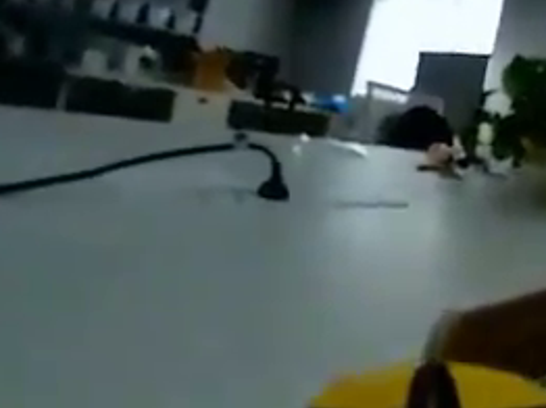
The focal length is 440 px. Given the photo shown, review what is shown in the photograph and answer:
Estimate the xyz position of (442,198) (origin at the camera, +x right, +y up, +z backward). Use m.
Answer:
(0.286, 0.008, -0.698)

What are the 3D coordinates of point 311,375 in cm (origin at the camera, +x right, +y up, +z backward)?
(1.5, -8.6, -20.9)

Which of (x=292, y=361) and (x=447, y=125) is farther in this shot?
(x=447, y=125)

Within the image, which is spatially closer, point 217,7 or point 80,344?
point 80,344

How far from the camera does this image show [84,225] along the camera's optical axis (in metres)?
0.346

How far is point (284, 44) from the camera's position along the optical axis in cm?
516.8

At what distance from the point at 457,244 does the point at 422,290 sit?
160mm

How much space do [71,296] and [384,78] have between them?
158.41 inches

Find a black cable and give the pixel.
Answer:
(69,175)

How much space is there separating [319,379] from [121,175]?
38.7 centimetres

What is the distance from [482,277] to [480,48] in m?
3.127

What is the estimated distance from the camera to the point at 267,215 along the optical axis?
465mm

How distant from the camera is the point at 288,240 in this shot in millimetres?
401

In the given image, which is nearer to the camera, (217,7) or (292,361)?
(292,361)

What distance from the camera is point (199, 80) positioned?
286.5 cm

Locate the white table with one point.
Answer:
(67, 325)

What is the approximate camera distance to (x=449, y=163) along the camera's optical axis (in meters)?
1.035

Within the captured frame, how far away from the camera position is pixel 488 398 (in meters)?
0.086

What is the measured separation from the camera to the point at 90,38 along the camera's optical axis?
4.252 metres
